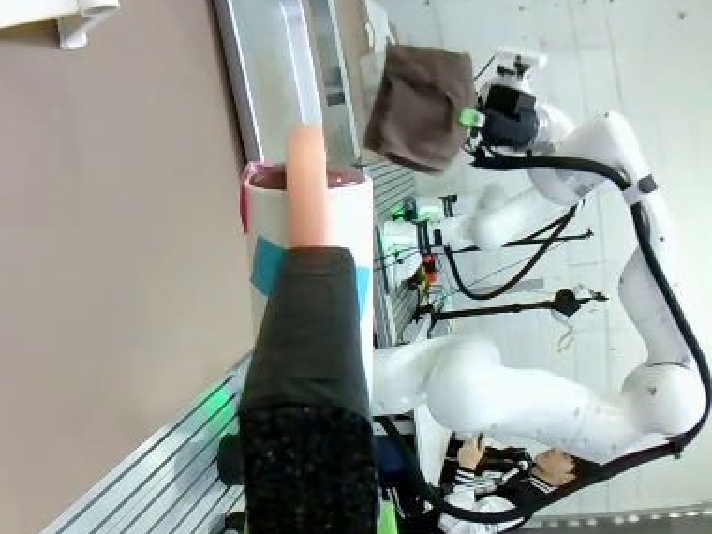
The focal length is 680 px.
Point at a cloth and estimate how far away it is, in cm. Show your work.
Location: (422, 105)
Opposite edges: (375, 95), (459, 116)
Apparent size = sqrt((459 - 375)^2 + (116 - 95)^2) = 87 px
True size: about 11.0 cm
Depth = focal length * true size / apparent size = 680 * 11.0 / 87 = 86.0 cm
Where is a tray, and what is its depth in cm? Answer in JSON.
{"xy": [276, 45], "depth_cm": 91.9}
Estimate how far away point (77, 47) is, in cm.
49.6
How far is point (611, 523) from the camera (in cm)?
386.9
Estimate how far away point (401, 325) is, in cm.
233.5
